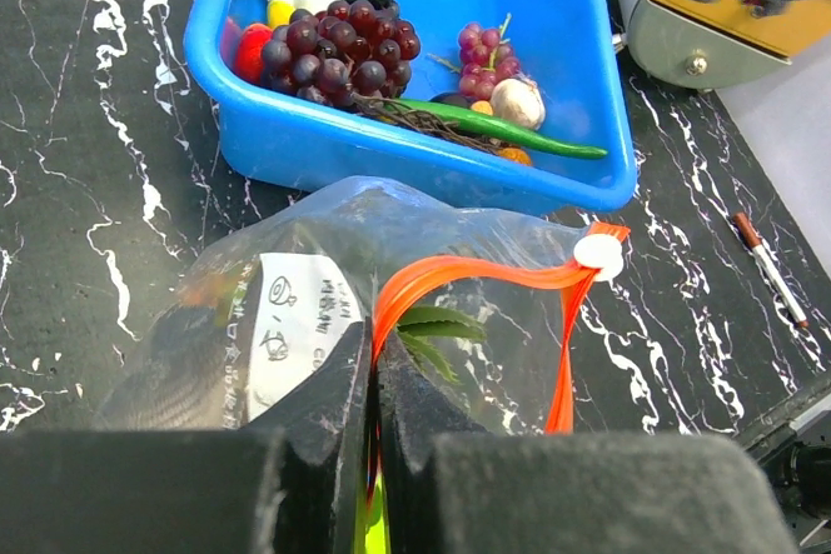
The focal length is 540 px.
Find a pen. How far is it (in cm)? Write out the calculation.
Pixel: (754, 241)
Endpoints: (736, 213), (804, 327)
Size in the image = √((804 - 736)² + (327 - 213)²) = 133 px
Actual size ≈ 14.6 cm
Distance from the camera = focal length × actual size / size in the image = 540 × 14.6 / 133 = 59.3 cm
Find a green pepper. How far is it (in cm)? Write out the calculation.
Pixel: (466, 119)
Endpoints: (397, 99), (599, 158)
Size in the image = √((599 - 397)² + (158 - 99)²) = 210 px
Actual size ≈ 15.4 cm
Distance from the camera = focal length × actual size / size in the image = 540 × 15.4 / 210 = 39.6 cm
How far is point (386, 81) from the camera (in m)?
0.39
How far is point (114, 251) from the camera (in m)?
0.35
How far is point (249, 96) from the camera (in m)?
0.28
